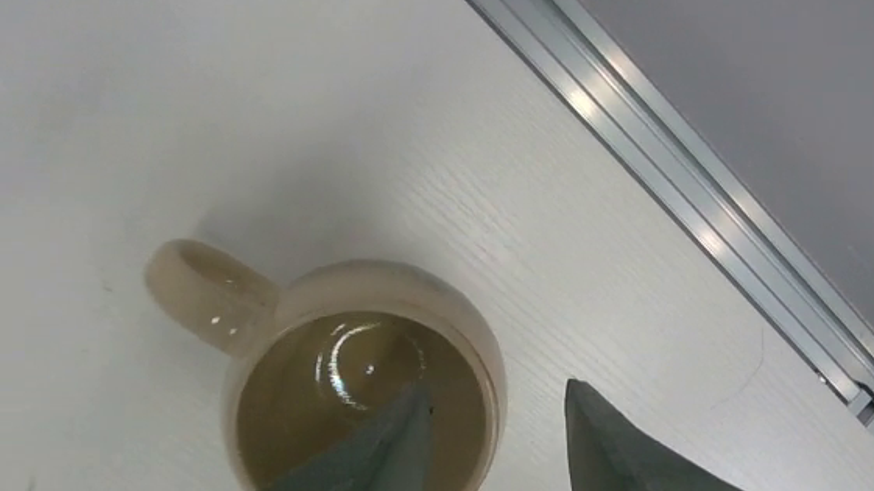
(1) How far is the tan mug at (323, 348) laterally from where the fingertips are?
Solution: Left by 7.5 cm.
